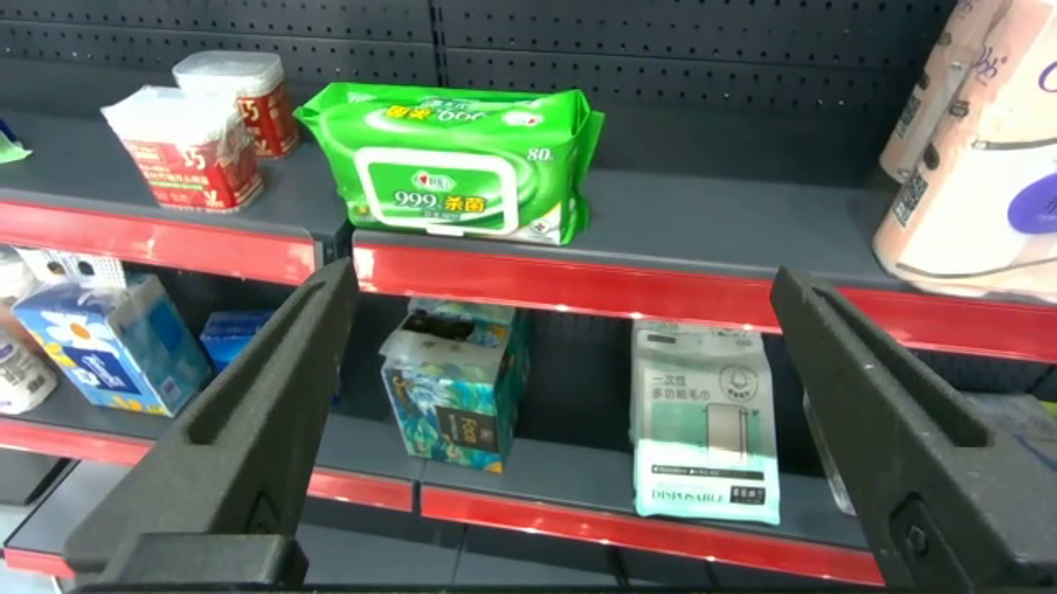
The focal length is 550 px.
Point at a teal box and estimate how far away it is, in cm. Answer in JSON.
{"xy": [111, 332], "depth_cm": 62.5}
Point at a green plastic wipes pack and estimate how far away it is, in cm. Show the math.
Location: (459, 162)
Edge pixels: (327, 158), (586, 168)
Apparent size = sqrt((586 - 327)^2 + (168 - 158)^2) = 259 px
True size: about 18.1 cm
Depth = focal length * true size / apparent size = 550 * 18.1 / 259 = 38.4 cm
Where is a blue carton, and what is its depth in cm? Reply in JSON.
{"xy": [233, 327], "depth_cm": 69.7}
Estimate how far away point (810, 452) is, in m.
0.748
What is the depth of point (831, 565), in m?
0.672
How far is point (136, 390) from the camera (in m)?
0.687
